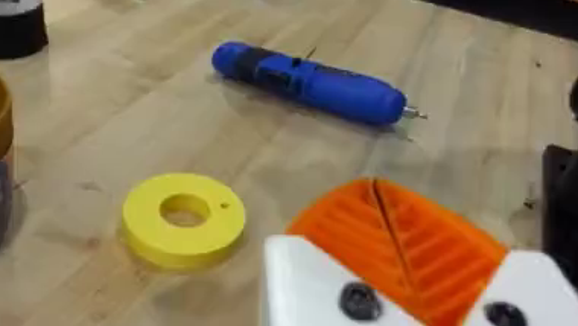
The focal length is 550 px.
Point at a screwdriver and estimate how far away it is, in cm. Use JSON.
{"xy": [312, 83], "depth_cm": 55.7}
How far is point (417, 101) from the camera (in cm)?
62.3
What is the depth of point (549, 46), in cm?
82.2
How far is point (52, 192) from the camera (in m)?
0.422
